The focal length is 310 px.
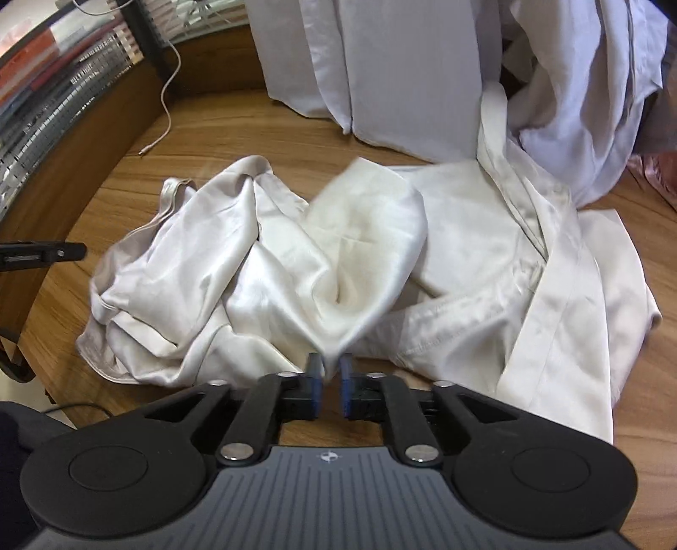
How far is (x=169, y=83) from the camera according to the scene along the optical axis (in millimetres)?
496

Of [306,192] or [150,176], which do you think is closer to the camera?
[306,192]

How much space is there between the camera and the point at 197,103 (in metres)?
0.520

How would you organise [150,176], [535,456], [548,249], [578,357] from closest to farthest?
[535,456] → [578,357] → [548,249] → [150,176]

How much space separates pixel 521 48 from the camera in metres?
0.245

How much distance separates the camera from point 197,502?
40 mm

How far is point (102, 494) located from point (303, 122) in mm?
473

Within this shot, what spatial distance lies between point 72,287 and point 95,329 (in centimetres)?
16.9

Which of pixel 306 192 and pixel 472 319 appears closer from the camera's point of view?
pixel 472 319

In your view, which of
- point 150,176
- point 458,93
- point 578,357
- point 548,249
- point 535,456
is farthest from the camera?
point 150,176

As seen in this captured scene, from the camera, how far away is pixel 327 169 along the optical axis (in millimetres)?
362

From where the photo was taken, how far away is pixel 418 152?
1.136ft

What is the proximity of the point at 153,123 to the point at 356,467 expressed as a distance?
70.5 centimetres

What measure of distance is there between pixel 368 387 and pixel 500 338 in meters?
0.172

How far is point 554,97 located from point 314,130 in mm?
317

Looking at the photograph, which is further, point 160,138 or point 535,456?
point 160,138

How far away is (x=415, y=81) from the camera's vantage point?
0.282 meters

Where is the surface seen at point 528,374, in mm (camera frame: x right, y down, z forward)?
(148, 67, 198)

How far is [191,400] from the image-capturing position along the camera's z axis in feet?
0.250

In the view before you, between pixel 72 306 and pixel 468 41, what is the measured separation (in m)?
0.584

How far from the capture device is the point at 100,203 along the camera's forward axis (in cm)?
41.8

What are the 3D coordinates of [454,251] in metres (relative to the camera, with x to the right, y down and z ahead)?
(0.101, -0.029, 0.249)

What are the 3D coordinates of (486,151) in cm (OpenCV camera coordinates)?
(15.6, -13.7, 27.2)
